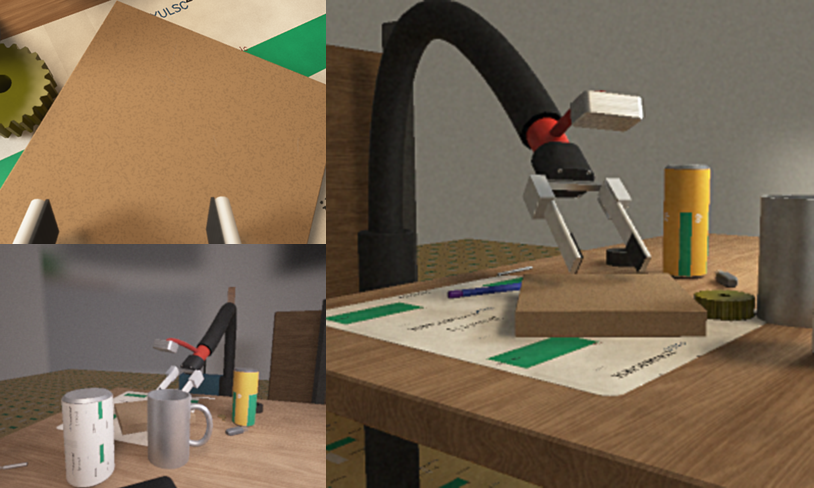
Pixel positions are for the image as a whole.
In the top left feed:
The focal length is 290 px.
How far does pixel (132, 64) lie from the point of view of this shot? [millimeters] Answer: 170 millimeters.
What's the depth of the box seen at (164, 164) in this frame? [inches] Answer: 5.9 inches.
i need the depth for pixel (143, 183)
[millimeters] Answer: 146 millimeters.
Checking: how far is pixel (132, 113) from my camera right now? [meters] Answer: 0.159 meters.
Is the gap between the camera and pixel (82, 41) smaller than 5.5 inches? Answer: No.
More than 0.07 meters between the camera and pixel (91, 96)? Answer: Yes.
